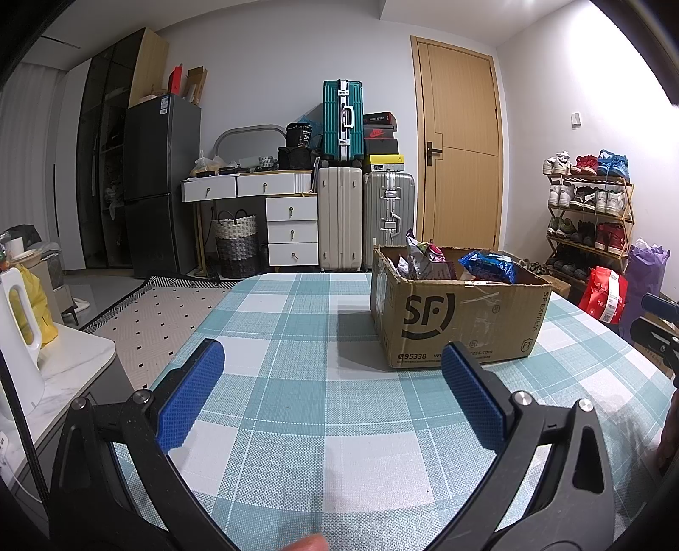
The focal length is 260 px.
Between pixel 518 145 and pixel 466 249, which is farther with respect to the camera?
pixel 518 145

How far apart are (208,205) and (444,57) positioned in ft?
9.465

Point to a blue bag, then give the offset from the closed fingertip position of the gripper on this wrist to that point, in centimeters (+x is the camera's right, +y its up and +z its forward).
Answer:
(488, 265), offset (23.2, 3.8, 21.2)

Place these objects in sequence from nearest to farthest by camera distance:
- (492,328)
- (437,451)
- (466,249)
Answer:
(437,451) → (492,328) → (466,249)

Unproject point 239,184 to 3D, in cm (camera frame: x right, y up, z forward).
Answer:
(-71.6, 63.1, 183.4)

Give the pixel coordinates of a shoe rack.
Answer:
(590, 220)

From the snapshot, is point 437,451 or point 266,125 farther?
point 266,125

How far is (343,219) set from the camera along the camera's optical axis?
80.00 inches

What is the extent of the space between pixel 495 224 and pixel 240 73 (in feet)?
10.249

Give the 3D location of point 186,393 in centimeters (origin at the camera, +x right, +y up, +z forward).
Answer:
(-5.0, -4.3, 7.1)

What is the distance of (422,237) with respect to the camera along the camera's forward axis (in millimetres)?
2600

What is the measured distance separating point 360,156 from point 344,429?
203.2 cm

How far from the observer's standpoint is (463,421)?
0.223m

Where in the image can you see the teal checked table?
(314, 381)

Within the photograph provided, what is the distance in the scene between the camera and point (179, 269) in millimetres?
1950

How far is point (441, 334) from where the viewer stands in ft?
0.974

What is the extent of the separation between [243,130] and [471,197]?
2.361 metres

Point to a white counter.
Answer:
(60, 377)

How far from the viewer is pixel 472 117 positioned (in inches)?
86.41

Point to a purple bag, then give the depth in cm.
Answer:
(420,258), 36.3 cm

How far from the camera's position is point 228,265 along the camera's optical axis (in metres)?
2.083

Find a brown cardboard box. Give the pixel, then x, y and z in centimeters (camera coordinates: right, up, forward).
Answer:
(458, 313), at (15.2, -5.6, 28.7)

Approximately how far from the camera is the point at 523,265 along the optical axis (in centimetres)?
189.4
